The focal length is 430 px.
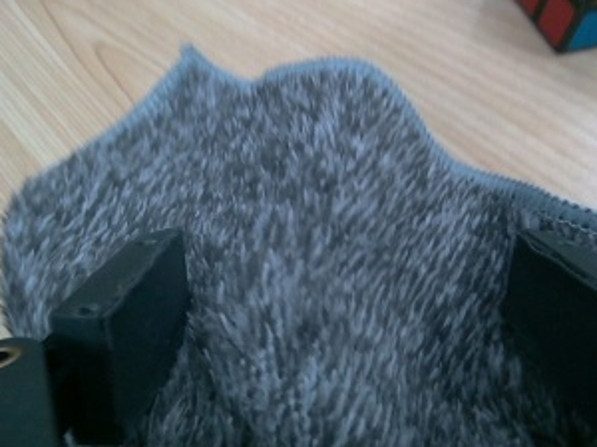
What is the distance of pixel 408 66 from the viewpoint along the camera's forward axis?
0.156 meters

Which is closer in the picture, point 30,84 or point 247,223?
point 247,223

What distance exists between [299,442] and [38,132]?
0.135 meters

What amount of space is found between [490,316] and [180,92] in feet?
0.398

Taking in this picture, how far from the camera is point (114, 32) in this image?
175mm

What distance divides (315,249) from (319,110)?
5.3 cm

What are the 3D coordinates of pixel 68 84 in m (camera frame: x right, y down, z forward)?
(-0.085, -0.052, 0.163)

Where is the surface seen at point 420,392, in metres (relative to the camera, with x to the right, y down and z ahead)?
(0.025, 0.035, 0.088)

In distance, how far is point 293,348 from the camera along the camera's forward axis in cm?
9.2

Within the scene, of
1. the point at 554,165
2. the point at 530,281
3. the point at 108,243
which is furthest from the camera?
the point at 554,165

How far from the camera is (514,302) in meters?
0.089

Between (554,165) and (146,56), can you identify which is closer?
(554,165)

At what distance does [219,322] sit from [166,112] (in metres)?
0.082

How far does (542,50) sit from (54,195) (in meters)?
0.171

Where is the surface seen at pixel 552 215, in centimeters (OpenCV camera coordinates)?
(6.1, -0.2, 10.2)

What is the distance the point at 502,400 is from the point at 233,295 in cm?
6.0

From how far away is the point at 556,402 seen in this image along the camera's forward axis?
8.3cm

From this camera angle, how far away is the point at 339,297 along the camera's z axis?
98mm

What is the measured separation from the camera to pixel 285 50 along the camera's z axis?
0.164 meters

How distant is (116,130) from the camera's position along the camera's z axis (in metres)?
0.142

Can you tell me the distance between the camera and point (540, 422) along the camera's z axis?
8.2 cm

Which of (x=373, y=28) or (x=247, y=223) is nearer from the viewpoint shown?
(x=247, y=223)

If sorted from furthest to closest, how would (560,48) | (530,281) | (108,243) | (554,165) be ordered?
(560,48)
(554,165)
(108,243)
(530,281)
